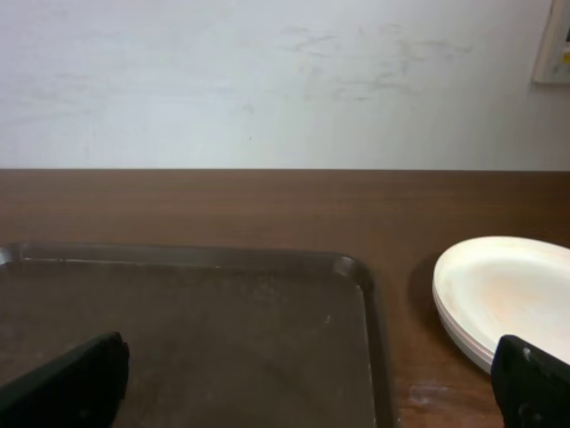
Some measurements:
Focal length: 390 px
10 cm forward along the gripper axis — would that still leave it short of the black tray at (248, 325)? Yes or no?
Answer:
Yes.
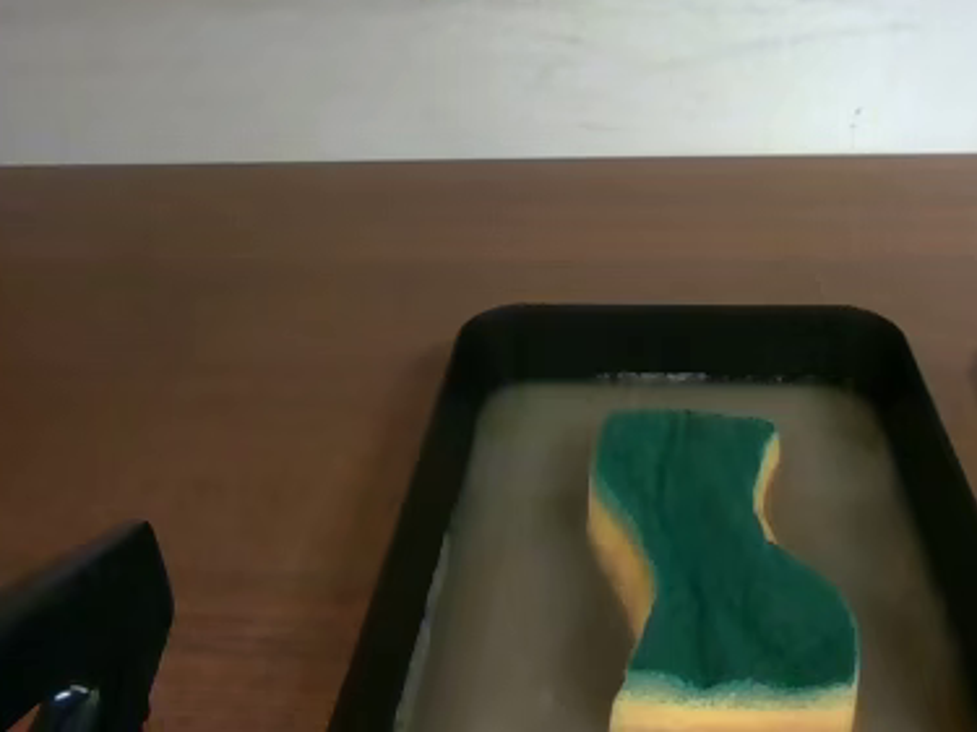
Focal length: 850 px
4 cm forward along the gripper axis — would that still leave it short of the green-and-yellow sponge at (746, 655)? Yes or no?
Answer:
Yes.
